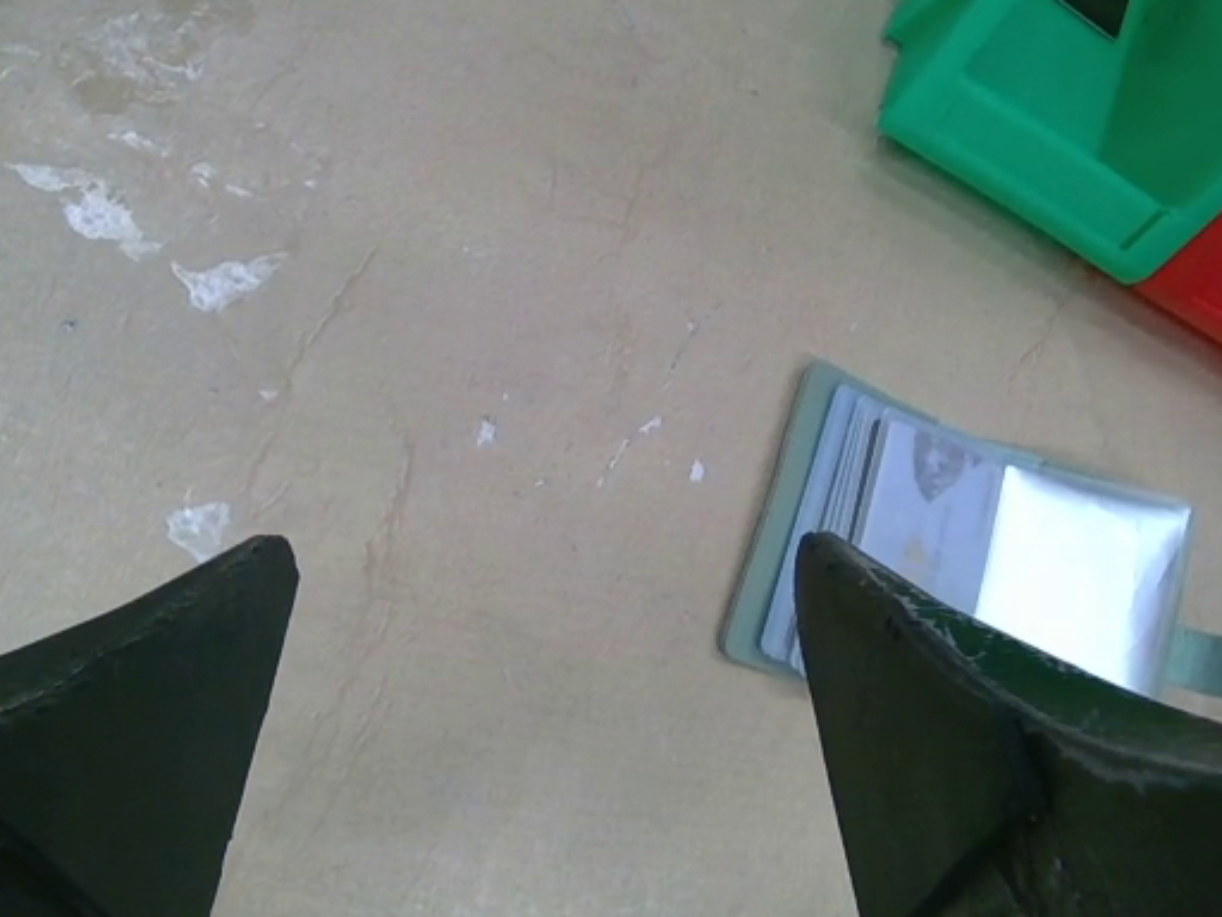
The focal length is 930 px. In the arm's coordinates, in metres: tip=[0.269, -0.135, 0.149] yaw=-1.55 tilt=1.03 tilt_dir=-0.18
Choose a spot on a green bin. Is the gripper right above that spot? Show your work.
Green bin: at (1108, 34)
Where the gripper would land: (414, 557)
Gap right in the image ≈ 0.280 m
Gap up in the image ≈ 0.217 m
Image right, in the arm's axes = (cos(yaw), sin(yaw)) = (cos(-1.55), sin(-1.55)) = (0.021, -1.000)
Image up, in the arm's axes = (-sin(yaw), cos(yaw)) = (1.000, 0.021)
Move = gap right · image right + gap up · image up = 0.280 · (0.021, -1.000) + 0.217 · (1.000, 0.021) = (0.223, -0.275) m
Goal = tip + move = (0.269, -0.135) + (0.223, -0.275) = (0.492, -0.410) m
Length of the move = √(0.223² + (-0.275)²) = 0.354 m
Lined up (within 0.02 m)? 0.354 ≥ 0.02, so no
